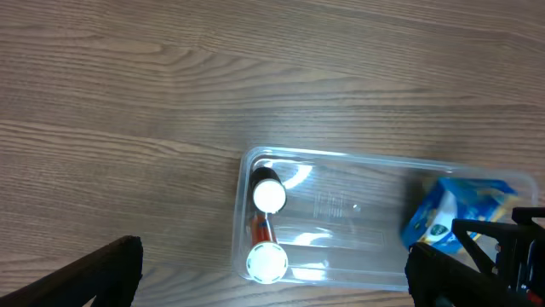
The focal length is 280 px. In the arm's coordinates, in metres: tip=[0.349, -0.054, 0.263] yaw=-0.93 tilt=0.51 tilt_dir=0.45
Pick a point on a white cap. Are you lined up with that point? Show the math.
White cap: pixel (269, 191)
Going straight down, the gripper lands at: (253, 199)
Gap right in the image: about 0.014 m
Gap up in the image: about 0.008 m
Image right, in the arm's axes = (cos(yaw), sin(yaw)) = (cos(-0.93), sin(-0.93)) = (0.598, -0.802)
Image up, in the arm's axes = (-sin(yaw), cos(yaw)) = (0.802, 0.598)
Move = gap right * image right + gap up * image up = 0.014 * (0.598, -0.802) + 0.008 * (0.802, 0.598) = (0.015, -0.006) m
Target = tip + move = (0.349, -0.054) + (0.015, -0.006) = (0.364, -0.060) m
Length of the move = sqrt(0.015^2 + (-0.006)^2) = 0.016 m
Lined up (within 0.02 m)? 0.016 < 0.02, so yes
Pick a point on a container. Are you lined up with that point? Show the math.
Container: pixel (356, 194)
Going straight down, the gripper lands at: (253, 199)
Gap right in the image: about 0.145 m
Gap up in the image: about -0.007 m
Image right, in the arm's axes = (cos(yaw), sin(yaw)) = (cos(-0.93), sin(-0.93)) = (0.598, -0.802)
Image up, in the arm's axes = (-sin(yaw), cos(yaw)) = (0.802, 0.598)
Move = gap right * image right + gap up * image up = 0.145 * (0.598, -0.802) + (-0.007) * (0.802, 0.598) = (0.081, -0.120) m
Target = tip + move = (0.349, -0.054) + (0.081, -0.120) = (0.430, -0.174) m
Length of the move = sqrt(0.081^2 + (-0.120)^2) = 0.145 m
Lined up (within 0.02 m)? 0.145 >= 0.02, so no
